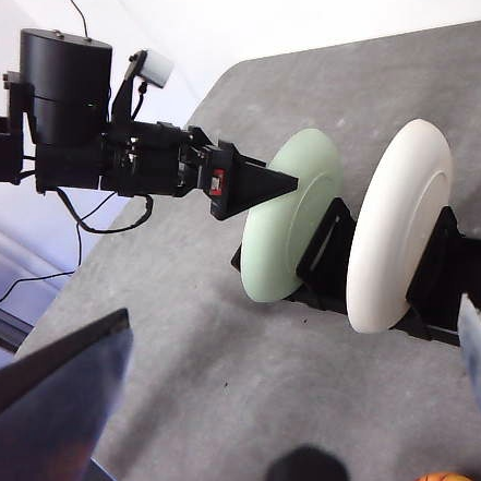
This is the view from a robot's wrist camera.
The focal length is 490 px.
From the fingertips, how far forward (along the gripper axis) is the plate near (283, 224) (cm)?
~32.2 centimeters
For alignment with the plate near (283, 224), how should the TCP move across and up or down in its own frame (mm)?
Left by 15 millimeters; down by 94 millimeters
